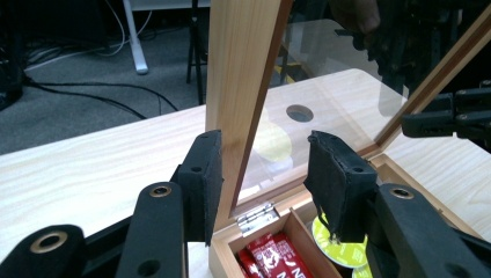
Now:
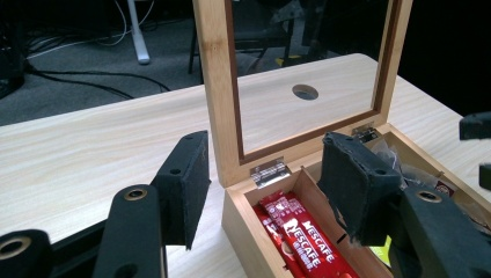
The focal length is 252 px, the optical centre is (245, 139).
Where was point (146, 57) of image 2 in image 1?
[144, 67]
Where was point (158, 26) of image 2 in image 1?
[156, 34]
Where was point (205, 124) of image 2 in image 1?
hidden
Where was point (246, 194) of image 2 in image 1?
[230, 243]
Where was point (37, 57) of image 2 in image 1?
[36, 69]
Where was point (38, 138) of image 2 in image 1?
[22, 172]
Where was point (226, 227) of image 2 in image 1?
[213, 271]
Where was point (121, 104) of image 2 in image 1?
[109, 132]
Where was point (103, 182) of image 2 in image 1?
[87, 220]
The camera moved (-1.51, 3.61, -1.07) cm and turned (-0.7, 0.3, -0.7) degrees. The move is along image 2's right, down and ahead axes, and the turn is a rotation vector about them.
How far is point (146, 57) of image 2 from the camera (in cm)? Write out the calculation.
In image 1: (144, 67)
Lens distortion: small
Without the rotation = (144, 67) rotated by (0.7, -0.3, 0.7) degrees = (143, 62)
Shift in y = 62 - 57 = 5 px, too small to triangulate
Depth by eye ~ 159.0 cm
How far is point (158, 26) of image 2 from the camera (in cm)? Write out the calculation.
In image 1: (156, 34)
Lens distortion: small
Without the rotation = (156, 34) rotated by (0.7, -0.3, 0.7) degrees = (155, 29)
Shift in x = 155 - 158 = -3 px, too small to triangulate
Depth by eye ~ 199.0 cm
